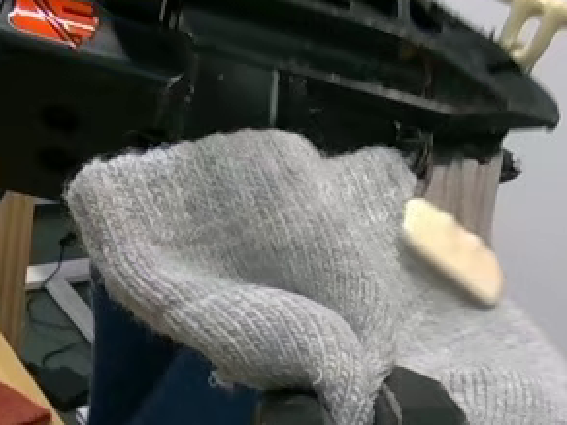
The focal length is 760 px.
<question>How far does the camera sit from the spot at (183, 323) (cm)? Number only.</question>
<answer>10</answer>
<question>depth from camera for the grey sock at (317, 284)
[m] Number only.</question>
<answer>0.11</answer>
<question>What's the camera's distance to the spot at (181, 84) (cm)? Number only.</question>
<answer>12</answer>
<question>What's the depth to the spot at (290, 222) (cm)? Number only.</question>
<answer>11</answer>
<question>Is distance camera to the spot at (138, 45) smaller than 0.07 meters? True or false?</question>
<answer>False.</answer>
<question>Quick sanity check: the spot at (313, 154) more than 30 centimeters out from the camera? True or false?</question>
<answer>False.</answer>
